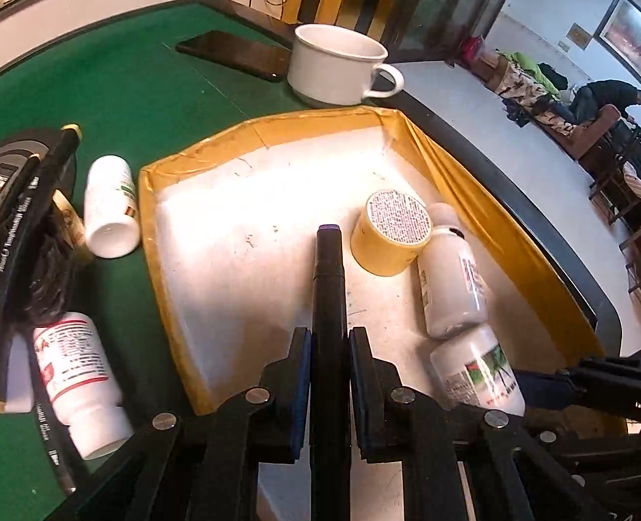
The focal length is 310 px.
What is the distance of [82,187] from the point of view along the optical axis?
0.167m

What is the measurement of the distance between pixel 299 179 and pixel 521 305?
0.170 m

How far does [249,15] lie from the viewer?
1.221 ft

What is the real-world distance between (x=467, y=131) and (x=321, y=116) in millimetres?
2168

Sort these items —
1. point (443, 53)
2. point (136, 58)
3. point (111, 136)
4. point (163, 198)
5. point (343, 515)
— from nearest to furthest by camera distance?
point (343, 515), point (163, 198), point (111, 136), point (136, 58), point (443, 53)

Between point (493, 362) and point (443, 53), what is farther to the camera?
point (443, 53)

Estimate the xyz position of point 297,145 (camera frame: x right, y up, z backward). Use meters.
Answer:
(-0.016, 0.076, -0.195)

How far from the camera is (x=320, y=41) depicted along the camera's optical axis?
0.229m

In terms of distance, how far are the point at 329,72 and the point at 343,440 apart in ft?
0.798

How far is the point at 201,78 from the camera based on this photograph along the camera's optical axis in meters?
0.259

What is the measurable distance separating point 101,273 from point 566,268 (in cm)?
37.0

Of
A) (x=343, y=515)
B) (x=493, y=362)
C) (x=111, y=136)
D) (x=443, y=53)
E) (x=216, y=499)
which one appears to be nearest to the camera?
(x=216, y=499)

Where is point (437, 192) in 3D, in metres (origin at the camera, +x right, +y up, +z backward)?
(0.082, 0.048, -0.203)

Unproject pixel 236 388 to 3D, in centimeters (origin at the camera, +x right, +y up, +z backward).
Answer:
(-3.9, -5.9, -13.1)

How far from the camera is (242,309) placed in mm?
151

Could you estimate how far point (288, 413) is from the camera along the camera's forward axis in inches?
2.93

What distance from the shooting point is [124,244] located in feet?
0.477

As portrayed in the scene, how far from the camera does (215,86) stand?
0.835 feet

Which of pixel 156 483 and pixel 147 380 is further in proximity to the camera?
pixel 147 380

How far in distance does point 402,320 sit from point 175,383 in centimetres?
12.4

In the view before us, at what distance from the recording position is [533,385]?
123 millimetres

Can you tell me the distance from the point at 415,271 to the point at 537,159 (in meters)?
2.793

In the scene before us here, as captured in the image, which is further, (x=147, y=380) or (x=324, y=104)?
(x=324, y=104)
